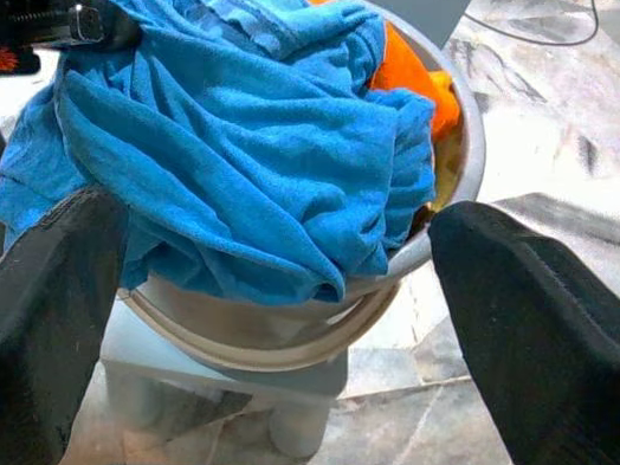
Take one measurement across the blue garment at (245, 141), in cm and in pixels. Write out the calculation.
True size ~ 24.1 cm
Edges: (27, 105), (432, 172)
Size in the image = sqrt((432 - 27)**2 + (172 - 105)**2) = 411 px
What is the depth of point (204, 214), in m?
0.232
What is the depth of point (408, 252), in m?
0.290
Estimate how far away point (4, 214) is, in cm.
29.0
